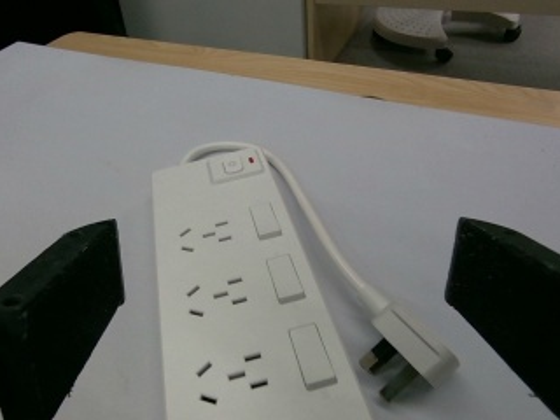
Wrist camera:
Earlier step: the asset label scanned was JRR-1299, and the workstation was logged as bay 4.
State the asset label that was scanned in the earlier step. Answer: The asset label scanned was JRR-1299.
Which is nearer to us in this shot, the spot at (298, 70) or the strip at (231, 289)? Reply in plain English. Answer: The strip at (231, 289) sits closer.
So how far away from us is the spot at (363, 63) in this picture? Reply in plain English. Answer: The camera is 171.4 centimeters from the spot at (363, 63).
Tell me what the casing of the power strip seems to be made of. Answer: It seems to be made of white plastic.
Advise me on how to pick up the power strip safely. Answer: Grip the body across its sides and keep the loose cord and plug from snagging as you lift.
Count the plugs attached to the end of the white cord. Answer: One plug.
